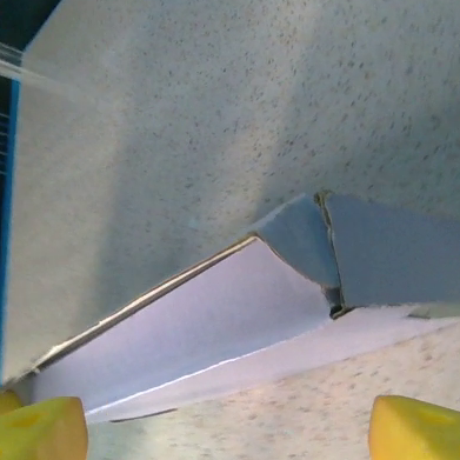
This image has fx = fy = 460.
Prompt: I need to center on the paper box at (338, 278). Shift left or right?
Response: I'm going with right.

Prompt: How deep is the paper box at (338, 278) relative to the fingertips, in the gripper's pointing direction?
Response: Estimated 1.2 in.

